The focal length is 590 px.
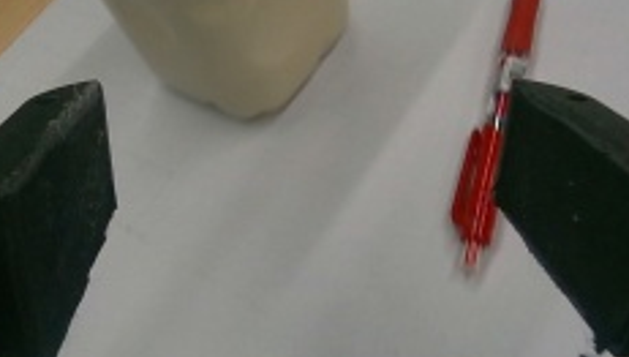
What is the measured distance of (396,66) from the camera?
0.871 feet

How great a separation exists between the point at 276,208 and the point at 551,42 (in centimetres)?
13.6

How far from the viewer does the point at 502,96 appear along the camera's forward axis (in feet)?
0.80

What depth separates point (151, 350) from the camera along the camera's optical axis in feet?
0.73

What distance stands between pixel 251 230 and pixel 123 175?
71 millimetres

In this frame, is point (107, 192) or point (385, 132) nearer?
point (107, 192)

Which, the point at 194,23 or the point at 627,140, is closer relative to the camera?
the point at 627,140

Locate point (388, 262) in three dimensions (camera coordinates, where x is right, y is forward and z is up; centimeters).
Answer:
(2.7, 22.1, -3.1)

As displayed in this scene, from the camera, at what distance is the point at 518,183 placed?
0.11 metres

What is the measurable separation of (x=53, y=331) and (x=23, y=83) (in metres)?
0.27

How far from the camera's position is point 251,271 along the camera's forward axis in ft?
0.76

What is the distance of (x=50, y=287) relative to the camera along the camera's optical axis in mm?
81

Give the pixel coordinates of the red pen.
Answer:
(494, 140)

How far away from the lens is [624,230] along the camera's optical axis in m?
0.08

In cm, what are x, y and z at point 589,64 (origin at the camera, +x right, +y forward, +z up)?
(11.2, 24.7, 4.7)

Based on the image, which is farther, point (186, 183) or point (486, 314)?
point (186, 183)

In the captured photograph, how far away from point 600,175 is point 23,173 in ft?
0.26

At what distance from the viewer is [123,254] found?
24.5cm
